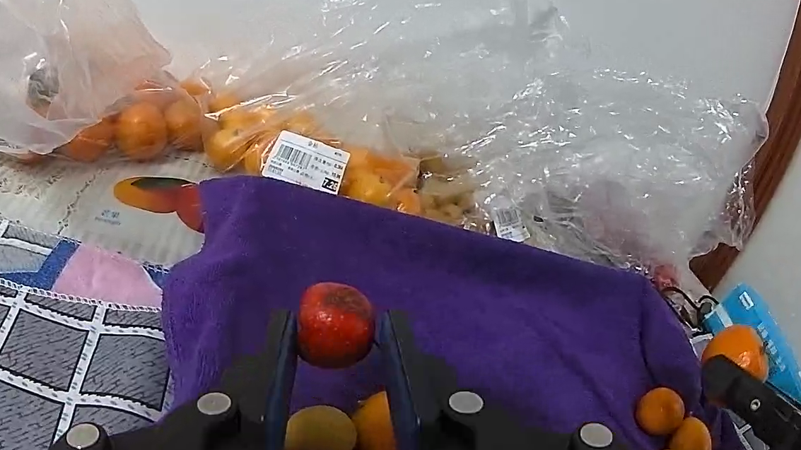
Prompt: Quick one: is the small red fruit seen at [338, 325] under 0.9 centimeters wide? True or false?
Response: false

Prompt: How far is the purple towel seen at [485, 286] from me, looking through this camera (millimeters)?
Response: 273 millimeters

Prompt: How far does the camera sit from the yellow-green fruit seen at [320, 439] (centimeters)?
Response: 13.8 centimeters

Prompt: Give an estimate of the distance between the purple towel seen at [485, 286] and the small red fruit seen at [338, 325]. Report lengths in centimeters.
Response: 19.0 centimeters

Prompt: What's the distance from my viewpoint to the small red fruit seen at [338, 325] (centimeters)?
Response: 11.0 centimeters

